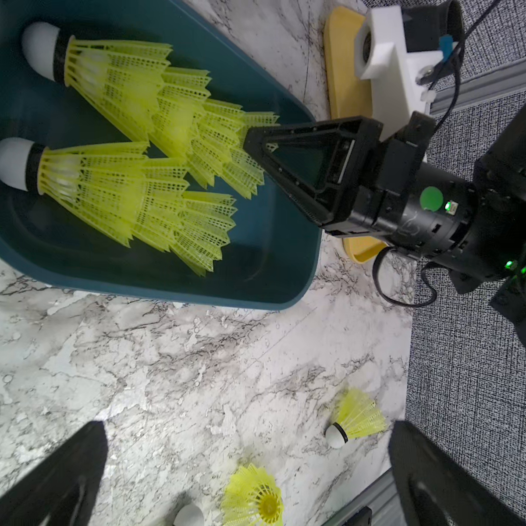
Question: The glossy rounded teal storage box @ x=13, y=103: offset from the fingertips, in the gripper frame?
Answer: left by 13.3cm, up by 9.1cm and forward by 13.1cm

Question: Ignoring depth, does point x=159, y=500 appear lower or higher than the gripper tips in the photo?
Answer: lower

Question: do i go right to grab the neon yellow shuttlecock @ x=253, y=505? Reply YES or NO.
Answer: YES

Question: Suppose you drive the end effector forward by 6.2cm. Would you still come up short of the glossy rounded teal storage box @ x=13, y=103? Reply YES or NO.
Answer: YES

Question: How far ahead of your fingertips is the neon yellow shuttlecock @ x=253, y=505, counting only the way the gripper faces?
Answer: 11.0cm

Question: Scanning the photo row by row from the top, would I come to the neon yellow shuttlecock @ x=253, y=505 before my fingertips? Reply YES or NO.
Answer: NO

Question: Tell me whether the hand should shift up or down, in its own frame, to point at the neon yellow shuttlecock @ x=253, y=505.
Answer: down

